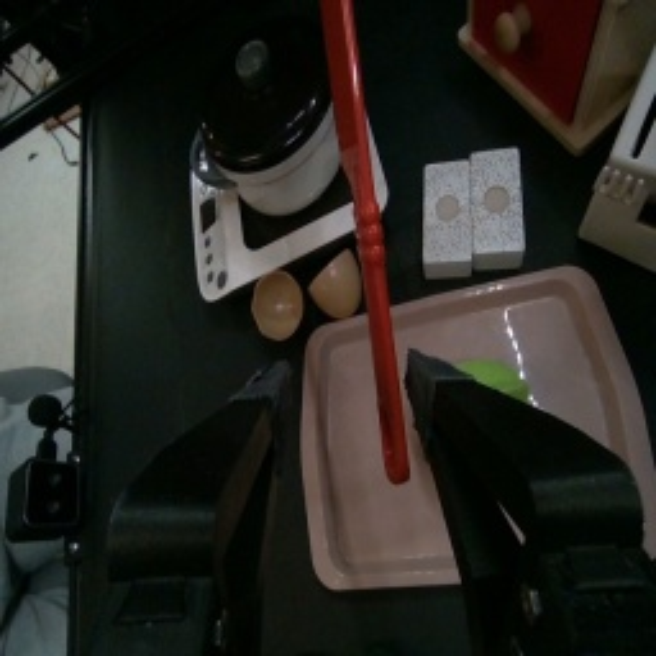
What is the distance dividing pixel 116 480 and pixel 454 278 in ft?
1.067

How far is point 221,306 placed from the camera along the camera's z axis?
0.384 m

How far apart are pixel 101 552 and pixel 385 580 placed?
0.819 ft

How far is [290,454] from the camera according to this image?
0.319 m

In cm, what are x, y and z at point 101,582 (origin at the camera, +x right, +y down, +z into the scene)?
(-19.4, 15.7, 34.0)

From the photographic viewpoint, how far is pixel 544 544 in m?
0.071

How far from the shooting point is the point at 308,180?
314 mm

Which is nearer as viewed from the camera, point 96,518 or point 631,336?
point 631,336

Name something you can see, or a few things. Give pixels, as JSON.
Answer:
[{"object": "red handle", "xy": [367, 231]}]

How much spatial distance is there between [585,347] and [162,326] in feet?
1.192

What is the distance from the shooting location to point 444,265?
1.026 feet

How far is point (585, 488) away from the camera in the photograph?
0.238 ft

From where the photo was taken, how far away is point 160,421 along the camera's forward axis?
0.368 m

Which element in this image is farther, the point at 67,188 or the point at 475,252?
the point at 67,188

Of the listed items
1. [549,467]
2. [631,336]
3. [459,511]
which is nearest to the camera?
[549,467]

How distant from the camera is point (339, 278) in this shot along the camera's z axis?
12.36 inches

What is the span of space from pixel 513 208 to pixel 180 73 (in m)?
0.431

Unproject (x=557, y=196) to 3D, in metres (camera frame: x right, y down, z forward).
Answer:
(0.180, -0.083, 0.315)
